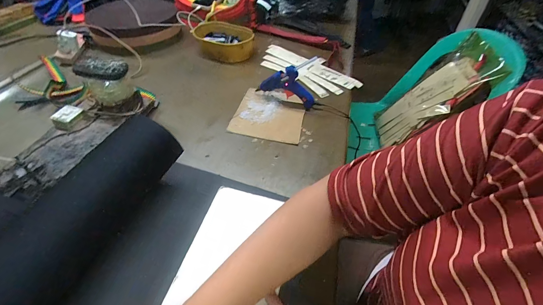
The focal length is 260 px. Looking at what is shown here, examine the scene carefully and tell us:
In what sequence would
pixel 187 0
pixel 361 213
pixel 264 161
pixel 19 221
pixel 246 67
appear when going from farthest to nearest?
pixel 187 0 > pixel 246 67 > pixel 264 161 > pixel 19 221 > pixel 361 213

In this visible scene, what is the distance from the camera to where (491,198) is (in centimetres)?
19.2

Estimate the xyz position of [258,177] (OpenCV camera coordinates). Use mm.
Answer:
(-25, 46, 487)

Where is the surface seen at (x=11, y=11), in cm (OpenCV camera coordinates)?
(-86.9, -47.1, 87.7)

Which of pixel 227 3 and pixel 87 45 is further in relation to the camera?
pixel 227 3

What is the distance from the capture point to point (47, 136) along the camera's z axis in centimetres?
50.9

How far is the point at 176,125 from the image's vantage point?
0.57 metres

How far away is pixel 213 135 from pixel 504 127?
0.47m

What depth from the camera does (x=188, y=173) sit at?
1.567ft

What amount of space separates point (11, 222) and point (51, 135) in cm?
21.0

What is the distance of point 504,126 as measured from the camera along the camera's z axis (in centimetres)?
19.7

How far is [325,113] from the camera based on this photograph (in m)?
0.62

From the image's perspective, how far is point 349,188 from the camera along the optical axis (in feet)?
0.98

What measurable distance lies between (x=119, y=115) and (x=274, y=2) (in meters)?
0.72

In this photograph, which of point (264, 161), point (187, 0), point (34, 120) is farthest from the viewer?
point (187, 0)

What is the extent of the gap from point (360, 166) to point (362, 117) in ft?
2.72

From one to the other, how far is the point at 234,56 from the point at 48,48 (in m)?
0.68

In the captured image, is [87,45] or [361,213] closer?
[361,213]

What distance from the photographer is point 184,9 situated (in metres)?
0.90

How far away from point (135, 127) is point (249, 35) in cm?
51.4

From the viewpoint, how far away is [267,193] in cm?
46.1

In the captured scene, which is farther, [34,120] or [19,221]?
[34,120]

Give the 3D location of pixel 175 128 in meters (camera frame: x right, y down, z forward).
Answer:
(-0.208, -0.052, 0.569)
